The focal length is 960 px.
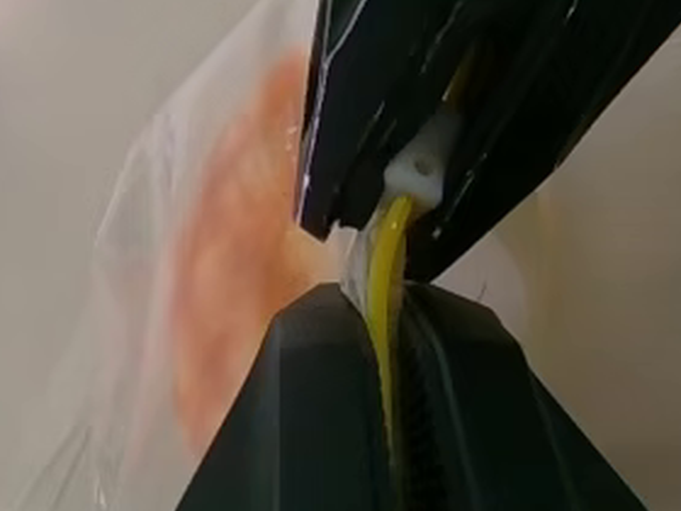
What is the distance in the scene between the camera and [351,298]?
0.087m

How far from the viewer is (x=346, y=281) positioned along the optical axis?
90 millimetres

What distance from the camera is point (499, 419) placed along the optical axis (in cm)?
7.2

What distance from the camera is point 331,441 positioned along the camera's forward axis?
0.230ft

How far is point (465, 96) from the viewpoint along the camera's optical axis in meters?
0.097

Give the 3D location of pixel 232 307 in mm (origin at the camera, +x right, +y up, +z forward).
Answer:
(-17, -8, 149)

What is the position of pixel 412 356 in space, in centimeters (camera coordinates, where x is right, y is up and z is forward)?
(0.6, -0.8, 8.0)

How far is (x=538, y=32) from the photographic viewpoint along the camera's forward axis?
0.307 feet

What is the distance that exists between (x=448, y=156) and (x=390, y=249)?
0.53 inches

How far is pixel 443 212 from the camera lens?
0.322ft

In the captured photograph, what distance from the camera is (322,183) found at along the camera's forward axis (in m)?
0.095

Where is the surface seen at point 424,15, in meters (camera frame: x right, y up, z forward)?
(0.008, 0.022, 0.090)

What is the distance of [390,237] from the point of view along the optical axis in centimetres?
9.0
